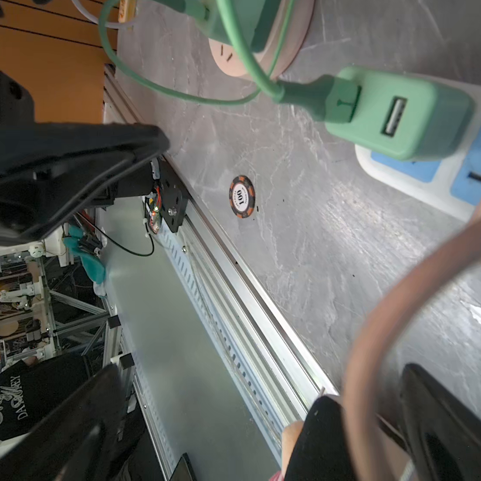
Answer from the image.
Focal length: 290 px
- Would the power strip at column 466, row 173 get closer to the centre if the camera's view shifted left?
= no
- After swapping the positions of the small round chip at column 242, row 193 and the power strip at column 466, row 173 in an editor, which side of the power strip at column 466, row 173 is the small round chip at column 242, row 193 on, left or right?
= right
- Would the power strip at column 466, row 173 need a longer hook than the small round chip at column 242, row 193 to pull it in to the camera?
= no
